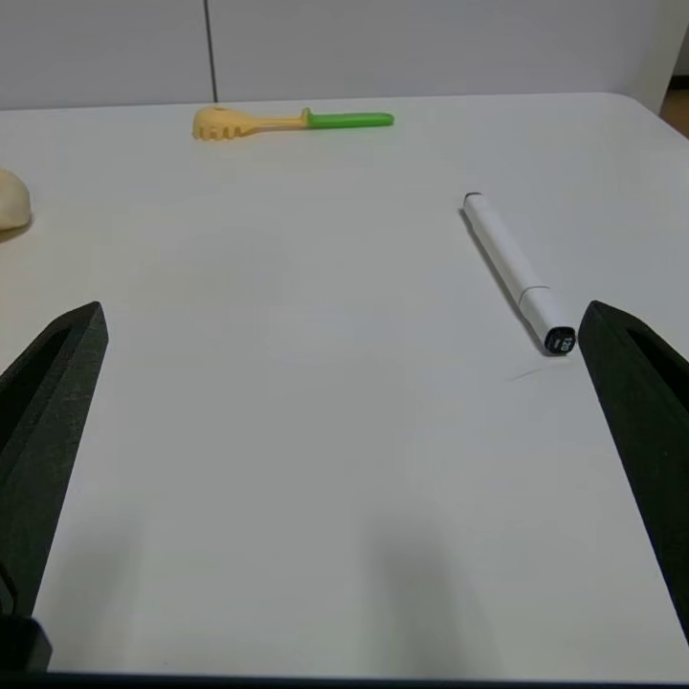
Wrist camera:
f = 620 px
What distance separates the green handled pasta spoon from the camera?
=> 52.9 cm.
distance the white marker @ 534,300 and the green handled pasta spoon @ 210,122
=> 33.4 cm.
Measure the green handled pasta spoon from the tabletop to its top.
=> 1.8 cm.
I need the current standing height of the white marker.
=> 1.5 cm.
